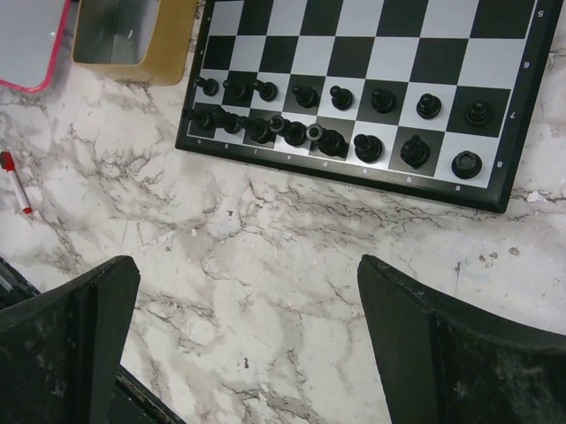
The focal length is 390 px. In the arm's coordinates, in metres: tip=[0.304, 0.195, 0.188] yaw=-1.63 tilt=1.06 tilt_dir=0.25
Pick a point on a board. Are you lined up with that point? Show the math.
Board: pixel (459, 50)
Where the gripper would land if lowered vertically: (361, 257)
Gap right in the image ≈ 0.078 m
Gap up in the image ≈ 0.139 m
Image right, in the arm's axes = (cos(yaw), sin(yaw)) = (cos(-1.63), sin(-1.63)) = (-0.059, -0.998)
Image up, in the arm's axes = (-sin(yaw), cos(yaw)) = (0.998, -0.059)
Move = gap right × image right + gap up × image up = 0.078 × (-0.059, -0.998) + 0.139 × (0.998, -0.059) = (0.134, -0.086) m
Target = tip + move = (0.304, 0.195) + (0.134, -0.086) = (0.438, 0.109) m
Length of the move = √(0.134² + (-0.086)²) = 0.159 m
Lined up (within 0.02 m)? 0.159 ≥ 0.02, so no
